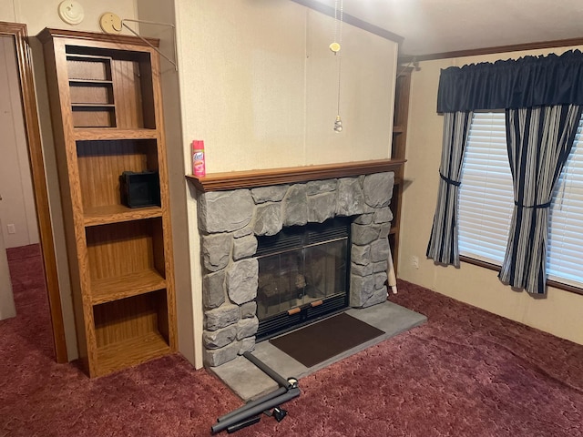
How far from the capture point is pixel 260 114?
9.03 ft

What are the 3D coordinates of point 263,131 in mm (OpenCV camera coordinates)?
(-177, -553, 2795)

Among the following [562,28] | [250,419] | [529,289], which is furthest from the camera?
[529,289]

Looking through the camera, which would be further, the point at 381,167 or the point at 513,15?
the point at 381,167

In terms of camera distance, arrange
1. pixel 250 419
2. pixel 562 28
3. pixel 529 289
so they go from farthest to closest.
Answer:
pixel 529 289 → pixel 562 28 → pixel 250 419

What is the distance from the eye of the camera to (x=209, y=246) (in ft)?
8.60

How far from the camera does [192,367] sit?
285cm

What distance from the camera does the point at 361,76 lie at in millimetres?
3266

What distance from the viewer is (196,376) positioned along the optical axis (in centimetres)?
275

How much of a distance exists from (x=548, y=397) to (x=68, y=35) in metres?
3.35

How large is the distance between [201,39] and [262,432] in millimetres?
2134

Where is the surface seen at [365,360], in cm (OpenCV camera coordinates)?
(50, 95, 294)

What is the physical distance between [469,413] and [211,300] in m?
1.61

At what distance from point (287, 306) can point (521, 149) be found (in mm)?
2076

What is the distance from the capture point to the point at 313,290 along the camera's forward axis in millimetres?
3461

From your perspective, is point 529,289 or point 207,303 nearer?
point 207,303

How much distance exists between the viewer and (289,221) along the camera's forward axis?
2.98 metres

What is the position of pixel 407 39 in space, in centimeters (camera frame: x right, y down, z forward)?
(92, -142, 350)

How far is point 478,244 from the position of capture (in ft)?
12.2

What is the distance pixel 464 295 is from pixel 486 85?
5.79 ft

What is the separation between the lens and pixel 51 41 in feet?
7.50

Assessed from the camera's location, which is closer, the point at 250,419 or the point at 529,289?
the point at 250,419

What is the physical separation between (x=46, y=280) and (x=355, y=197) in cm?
218
